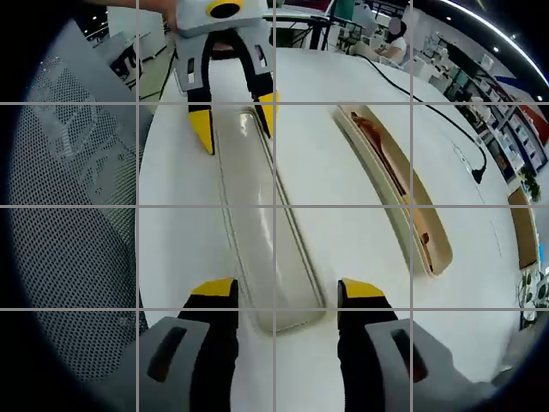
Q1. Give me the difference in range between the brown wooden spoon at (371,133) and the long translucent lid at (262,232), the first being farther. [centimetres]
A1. 5.5

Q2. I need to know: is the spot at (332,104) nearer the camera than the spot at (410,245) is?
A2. no

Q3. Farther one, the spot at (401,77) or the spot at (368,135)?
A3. spot at (401,77)

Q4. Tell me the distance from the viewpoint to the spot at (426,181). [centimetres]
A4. 19.6

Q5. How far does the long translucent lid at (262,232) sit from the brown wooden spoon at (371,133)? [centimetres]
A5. 17.7

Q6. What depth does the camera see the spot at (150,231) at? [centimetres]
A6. 13.0

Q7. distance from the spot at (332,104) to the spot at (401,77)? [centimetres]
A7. 51.4

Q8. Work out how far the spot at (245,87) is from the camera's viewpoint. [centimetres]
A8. 24.7

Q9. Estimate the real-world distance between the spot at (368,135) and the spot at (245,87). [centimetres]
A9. 20.1

